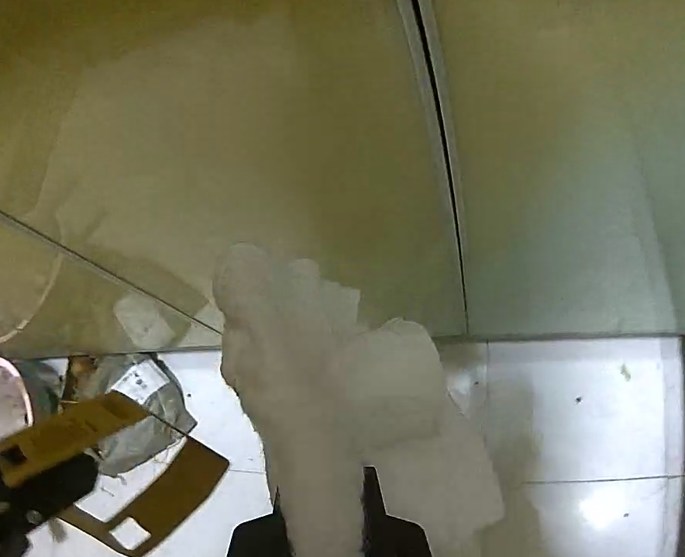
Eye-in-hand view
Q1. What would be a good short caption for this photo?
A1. Gripper holding white tissue against shiny panels

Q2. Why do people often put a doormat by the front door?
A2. A doormat lets people wipe dirt and water off their shoes before they come inside.

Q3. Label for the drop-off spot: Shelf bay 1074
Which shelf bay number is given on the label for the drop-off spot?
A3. The label gives shelf bay 1074.

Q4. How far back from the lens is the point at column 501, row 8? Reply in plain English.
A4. I'd estimate 15.9 centimetres.

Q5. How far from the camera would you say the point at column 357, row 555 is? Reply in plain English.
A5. That's 7.2 centimetres.

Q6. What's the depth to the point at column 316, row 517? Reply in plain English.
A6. Depth: 7.7 centimetres.

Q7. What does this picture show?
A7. It shows a black gripper holding a crumpled white tissue in front of glossy yellowish-green panels above a white tiled floor.

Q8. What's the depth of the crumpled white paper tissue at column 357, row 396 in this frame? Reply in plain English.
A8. I'd say 11.1 centimetres.

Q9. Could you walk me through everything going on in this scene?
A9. A black gripper at the bottom holds a crumpled white tissue up against smooth, yellowish-green panels that look like cabinet fronts. Below the panels is a pale tiled floor with a few specks on it. On the left there is a grey plastic bag, and a yellow-brown and black device reaches in from the edge.

